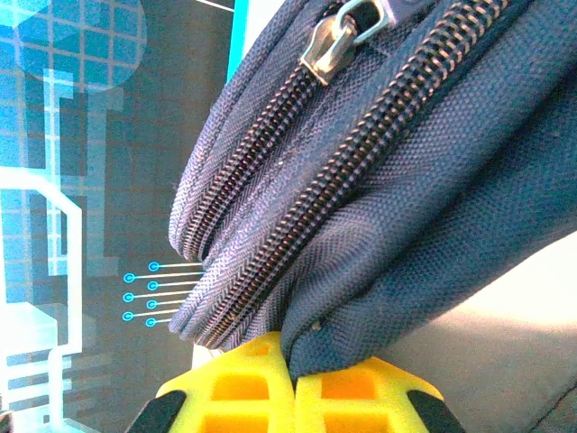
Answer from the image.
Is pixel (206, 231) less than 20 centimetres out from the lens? Yep.
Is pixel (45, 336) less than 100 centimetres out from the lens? Yep.
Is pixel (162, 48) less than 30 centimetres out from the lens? Nope.
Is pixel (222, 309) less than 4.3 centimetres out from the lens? Nope.
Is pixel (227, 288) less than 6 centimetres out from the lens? Nope.
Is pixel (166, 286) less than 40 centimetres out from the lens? Nope.
